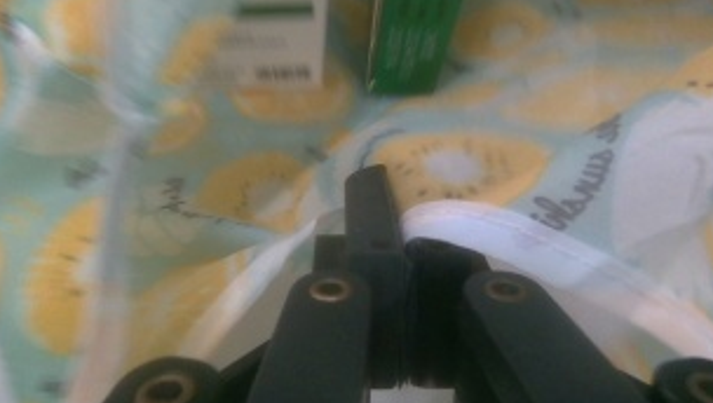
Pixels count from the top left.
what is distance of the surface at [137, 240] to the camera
16.5 cm.
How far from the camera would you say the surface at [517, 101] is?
21.6 cm or so.
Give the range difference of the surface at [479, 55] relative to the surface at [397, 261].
Around 14.2 cm, I think.
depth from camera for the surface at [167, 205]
It's about 17.3 cm away.
